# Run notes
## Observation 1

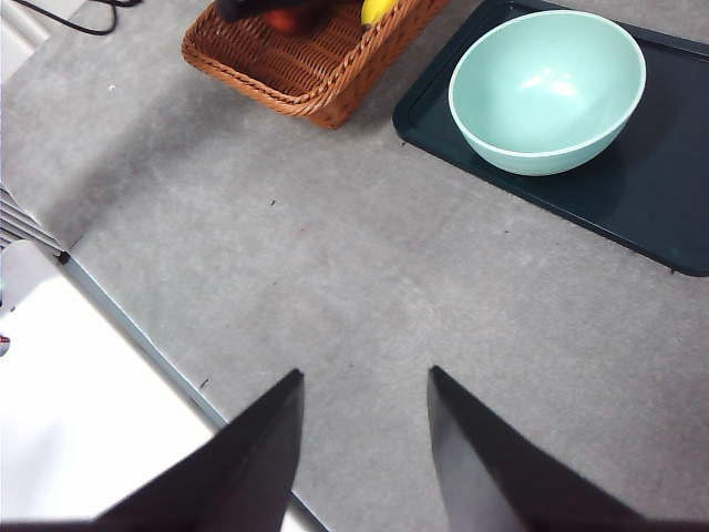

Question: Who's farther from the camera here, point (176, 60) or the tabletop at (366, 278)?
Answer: point (176, 60)

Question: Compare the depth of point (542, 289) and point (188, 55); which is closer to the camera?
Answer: point (542, 289)

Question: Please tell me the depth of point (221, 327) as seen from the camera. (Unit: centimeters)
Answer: 39.4 cm

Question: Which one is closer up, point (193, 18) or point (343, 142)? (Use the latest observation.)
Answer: point (343, 142)

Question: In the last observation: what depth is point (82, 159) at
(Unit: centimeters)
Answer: 53.8 cm

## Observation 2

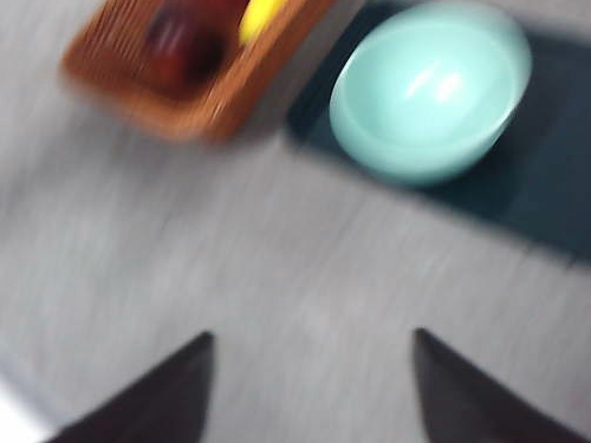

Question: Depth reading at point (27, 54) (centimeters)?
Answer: 61.9 cm

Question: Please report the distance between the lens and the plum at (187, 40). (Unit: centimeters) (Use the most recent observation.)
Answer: 45.0 cm

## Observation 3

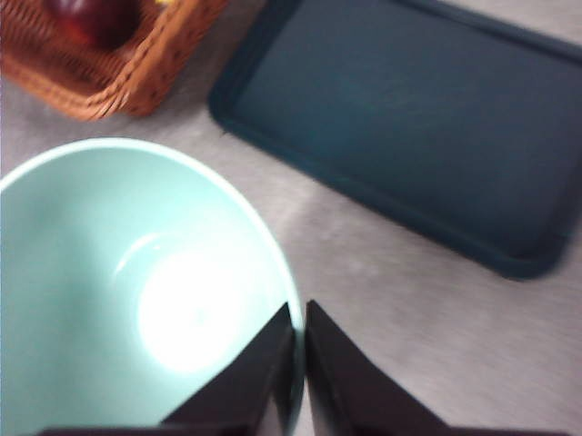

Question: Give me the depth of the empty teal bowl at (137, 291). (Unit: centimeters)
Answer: 17.3 cm

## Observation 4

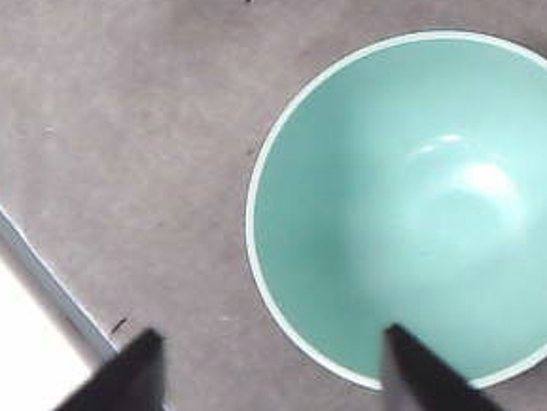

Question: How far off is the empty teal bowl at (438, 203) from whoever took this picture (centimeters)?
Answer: 32.3 cm

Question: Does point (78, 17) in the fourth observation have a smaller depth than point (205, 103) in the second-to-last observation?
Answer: no

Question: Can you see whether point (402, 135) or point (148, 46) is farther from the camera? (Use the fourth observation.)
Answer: point (148, 46)

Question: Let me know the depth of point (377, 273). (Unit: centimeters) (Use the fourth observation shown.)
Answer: 32.0 cm

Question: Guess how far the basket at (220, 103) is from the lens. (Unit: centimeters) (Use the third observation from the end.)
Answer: 39.9 cm

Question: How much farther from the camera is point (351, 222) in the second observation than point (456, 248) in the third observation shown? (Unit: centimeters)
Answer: 13.0 cm

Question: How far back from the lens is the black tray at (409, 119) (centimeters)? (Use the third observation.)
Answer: 28.7 cm

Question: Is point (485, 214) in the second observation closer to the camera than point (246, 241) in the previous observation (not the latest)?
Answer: no

